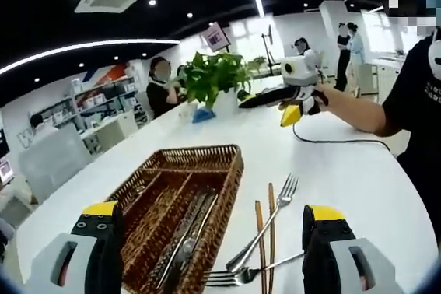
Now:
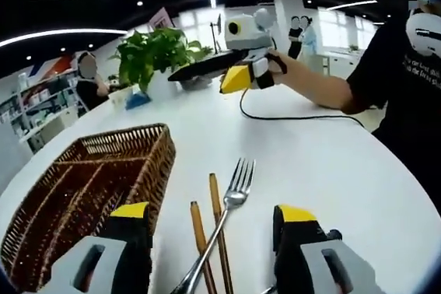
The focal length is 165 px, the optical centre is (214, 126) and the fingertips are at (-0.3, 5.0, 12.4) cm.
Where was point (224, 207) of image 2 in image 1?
[276, 205]
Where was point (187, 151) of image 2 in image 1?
[252, 164]
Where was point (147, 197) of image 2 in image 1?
[228, 196]
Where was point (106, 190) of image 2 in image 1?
[193, 191]
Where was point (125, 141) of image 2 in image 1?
[203, 155]
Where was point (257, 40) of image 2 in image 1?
[306, 79]
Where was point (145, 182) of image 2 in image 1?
[228, 187]
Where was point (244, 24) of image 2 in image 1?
[296, 66]
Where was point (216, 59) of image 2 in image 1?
[275, 92]
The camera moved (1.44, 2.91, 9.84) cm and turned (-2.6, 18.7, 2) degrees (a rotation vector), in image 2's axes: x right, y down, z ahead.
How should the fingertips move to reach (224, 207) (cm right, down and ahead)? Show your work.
Same point in image 1: (276, 205)
Lens distortion: too large to triangulate
Depth by eye ≈ 16.1 cm
Right of the camera ≈ 1.0 cm
Down from the camera ≈ 8.6 cm
Offset = (right, down, depth) - fingertips = (1.0, 8.6, 16.1) - (-0.3, 5.0, 12.4) = (1.3, 3.6, 3.7) cm
Between the fingers? no
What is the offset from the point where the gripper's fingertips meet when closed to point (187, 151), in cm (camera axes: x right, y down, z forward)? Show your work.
Same point in image 1: (252, 164)
Lens distortion: too large to triangulate
Depth by eye ≈ 27.5 cm
Right of the camera ≈ -4.7 cm
Down from the camera ≈ 4.2 cm
Offset = (right, down, depth) - fingertips = (-4.7, 4.2, 27.5) - (-0.3, 5.0, 12.4) = (-4.4, -0.8, 15.1) cm
Between the fingers? no
